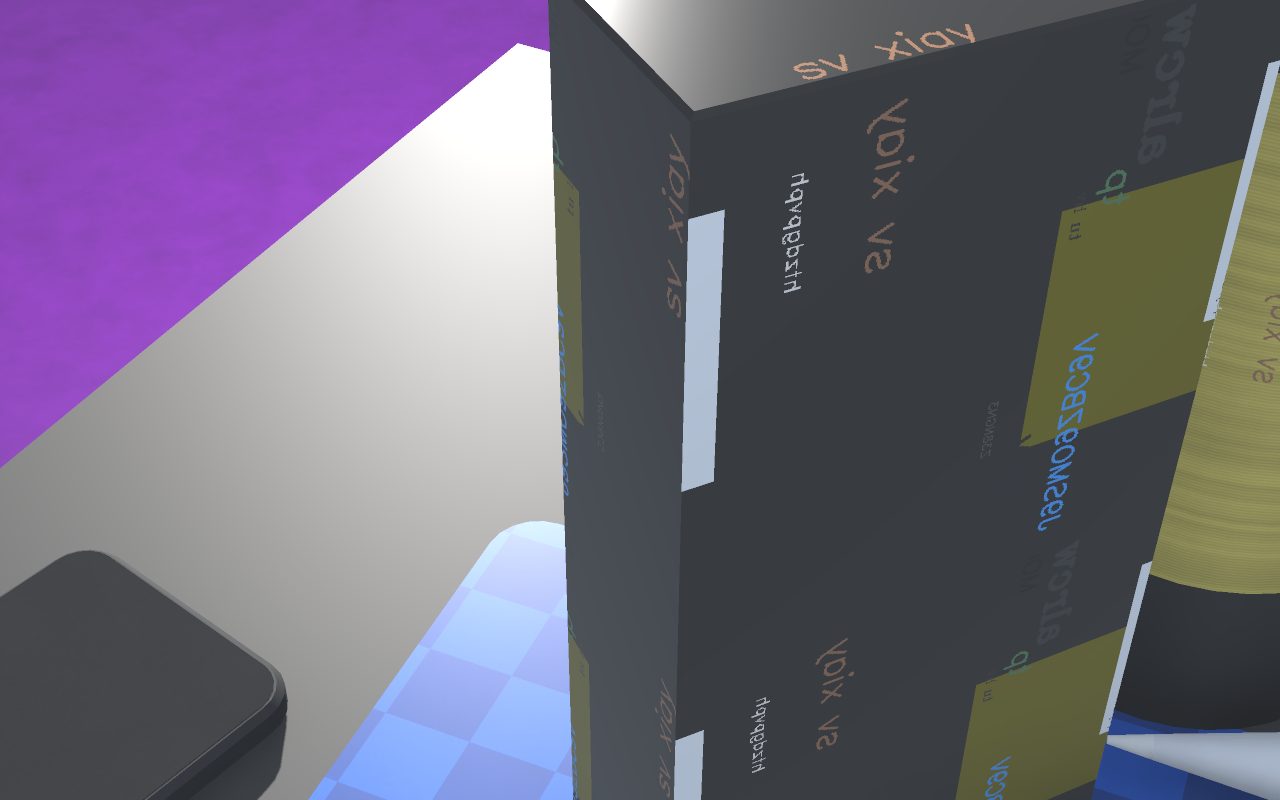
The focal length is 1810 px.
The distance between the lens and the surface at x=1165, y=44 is two hundred twenty-eight millimetres.
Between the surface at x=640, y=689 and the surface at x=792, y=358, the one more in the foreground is the surface at x=792, y=358.
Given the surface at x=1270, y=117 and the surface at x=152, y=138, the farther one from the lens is the surface at x=152, y=138.
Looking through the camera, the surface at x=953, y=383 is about two hundred forty-nine millimetres away.
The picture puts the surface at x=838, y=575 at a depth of two hundred sixty-three millimetres.
